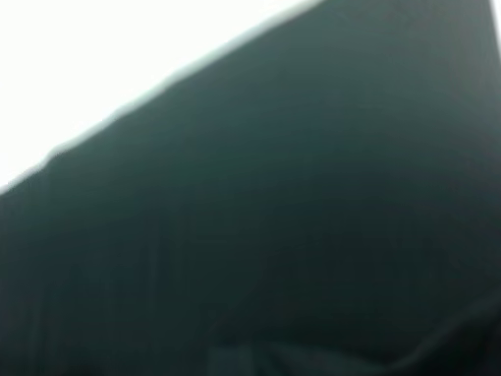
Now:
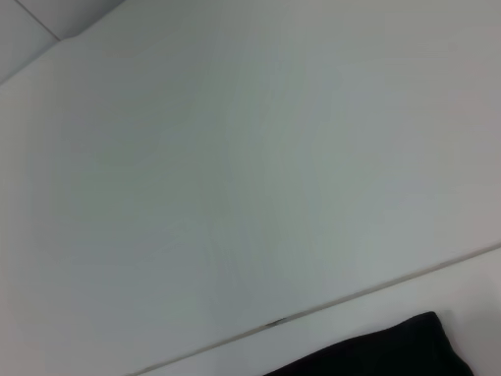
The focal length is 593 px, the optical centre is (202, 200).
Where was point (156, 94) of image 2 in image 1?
out of view
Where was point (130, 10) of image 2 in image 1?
out of view
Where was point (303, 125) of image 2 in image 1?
out of view
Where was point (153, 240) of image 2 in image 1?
out of view
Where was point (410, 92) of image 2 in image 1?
out of view
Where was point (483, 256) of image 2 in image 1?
out of view
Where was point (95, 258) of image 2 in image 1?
out of view
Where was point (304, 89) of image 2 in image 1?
out of view
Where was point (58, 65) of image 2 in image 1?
out of view
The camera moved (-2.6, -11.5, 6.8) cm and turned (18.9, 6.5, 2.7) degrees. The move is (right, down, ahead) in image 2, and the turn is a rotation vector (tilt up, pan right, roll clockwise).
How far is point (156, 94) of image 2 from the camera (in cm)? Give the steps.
Same point in image 1: out of view, so can't triangulate
Depth ≈ 65.9 cm
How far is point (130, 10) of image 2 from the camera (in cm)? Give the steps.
Same point in image 1: out of view, so can't triangulate
Depth ≈ 81.8 cm
